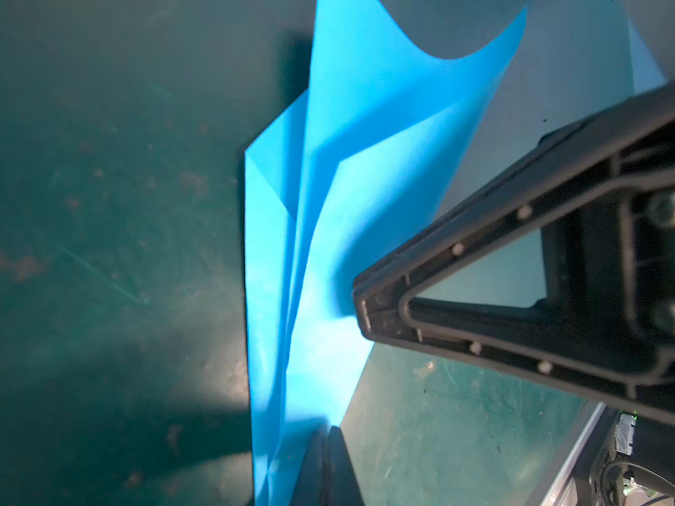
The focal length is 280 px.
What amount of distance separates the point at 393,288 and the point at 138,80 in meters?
0.087

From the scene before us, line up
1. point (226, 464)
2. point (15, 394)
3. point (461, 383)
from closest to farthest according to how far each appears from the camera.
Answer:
point (15, 394) → point (226, 464) → point (461, 383)

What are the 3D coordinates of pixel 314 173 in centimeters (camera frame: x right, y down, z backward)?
(-0.8, -2.4, -9.3)

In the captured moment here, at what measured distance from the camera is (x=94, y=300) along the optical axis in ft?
0.214

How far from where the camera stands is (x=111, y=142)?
0.069 meters

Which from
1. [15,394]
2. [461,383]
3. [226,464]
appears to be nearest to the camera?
[15,394]

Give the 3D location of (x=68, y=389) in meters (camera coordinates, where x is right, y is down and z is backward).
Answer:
(-0.062, 0.029, -0.062)

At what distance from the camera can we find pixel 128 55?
72mm

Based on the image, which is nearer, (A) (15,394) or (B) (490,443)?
(A) (15,394)

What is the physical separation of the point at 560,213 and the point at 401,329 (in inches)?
1.83

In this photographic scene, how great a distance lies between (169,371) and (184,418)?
0.013m

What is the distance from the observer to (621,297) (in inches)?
2.46

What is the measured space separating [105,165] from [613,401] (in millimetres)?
133

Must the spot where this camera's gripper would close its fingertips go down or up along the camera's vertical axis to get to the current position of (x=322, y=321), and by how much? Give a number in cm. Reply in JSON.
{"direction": "up", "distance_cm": 3.2}

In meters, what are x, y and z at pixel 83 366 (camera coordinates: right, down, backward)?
(-0.060, 0.025, -0.063)

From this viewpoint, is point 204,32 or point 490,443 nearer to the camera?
point 204,32

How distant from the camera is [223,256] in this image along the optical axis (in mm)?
82

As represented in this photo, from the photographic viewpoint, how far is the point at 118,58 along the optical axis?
70 millimetres

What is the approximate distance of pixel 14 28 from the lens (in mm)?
60

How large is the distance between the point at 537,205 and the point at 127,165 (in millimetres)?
99

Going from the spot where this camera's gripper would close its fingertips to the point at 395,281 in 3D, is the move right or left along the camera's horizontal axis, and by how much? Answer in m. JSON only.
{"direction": "right", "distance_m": 0.022}

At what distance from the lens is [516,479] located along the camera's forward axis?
176mm

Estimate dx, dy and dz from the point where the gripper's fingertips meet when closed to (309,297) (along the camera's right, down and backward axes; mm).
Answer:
(-5, -40, -2)

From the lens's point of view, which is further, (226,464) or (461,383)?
(461,383)

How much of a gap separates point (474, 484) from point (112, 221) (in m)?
0.197

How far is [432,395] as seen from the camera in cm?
13.3

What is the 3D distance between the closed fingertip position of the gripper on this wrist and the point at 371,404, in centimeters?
2.7
